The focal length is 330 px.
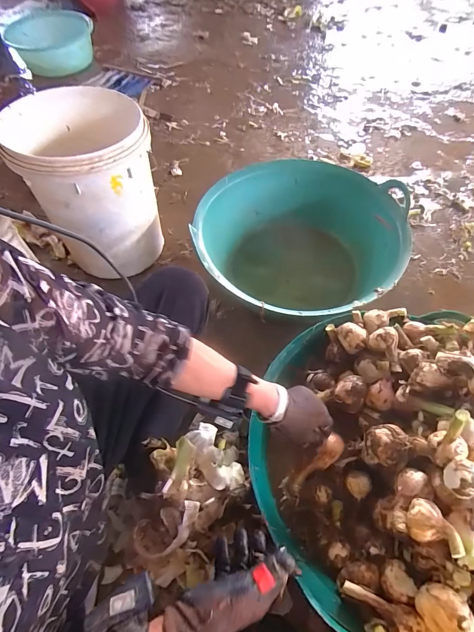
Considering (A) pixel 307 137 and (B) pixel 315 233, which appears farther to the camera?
(A) pixel 307 137

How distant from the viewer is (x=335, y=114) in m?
1.476

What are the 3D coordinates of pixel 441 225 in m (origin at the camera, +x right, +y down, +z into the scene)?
(0.662, -0.290, 1.051)

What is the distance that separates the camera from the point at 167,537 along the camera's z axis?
51.7 cm

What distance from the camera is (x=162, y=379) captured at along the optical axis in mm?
402

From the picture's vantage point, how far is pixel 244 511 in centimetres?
57.0

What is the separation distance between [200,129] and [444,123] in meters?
1.030

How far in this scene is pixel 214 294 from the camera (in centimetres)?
90.4

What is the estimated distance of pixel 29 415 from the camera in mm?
243

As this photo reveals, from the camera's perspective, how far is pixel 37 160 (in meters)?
0.686

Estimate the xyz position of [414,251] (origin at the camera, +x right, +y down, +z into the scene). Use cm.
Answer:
(55.1, -19.6, 100.6)

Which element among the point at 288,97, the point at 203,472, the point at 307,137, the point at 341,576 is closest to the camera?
the point at 341,576

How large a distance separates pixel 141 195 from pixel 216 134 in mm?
773

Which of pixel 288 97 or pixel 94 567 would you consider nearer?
pixel 94 567

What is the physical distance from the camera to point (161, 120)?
151.2 cm

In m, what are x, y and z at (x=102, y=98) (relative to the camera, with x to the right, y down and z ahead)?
(-0.324, -0.524, 0.842)

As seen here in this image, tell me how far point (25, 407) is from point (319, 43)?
2.270 metres

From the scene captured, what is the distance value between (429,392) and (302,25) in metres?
2.337

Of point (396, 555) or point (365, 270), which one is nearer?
point (396, 555)

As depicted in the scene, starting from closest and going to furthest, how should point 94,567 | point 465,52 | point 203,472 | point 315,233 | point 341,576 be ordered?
point 94,567 < point 341,576 < point 203,472 < point 315,233 < point 465,52

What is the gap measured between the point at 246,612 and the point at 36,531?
0.722 feet

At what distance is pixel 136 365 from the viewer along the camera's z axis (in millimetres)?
383

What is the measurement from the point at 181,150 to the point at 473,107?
1.287 metres
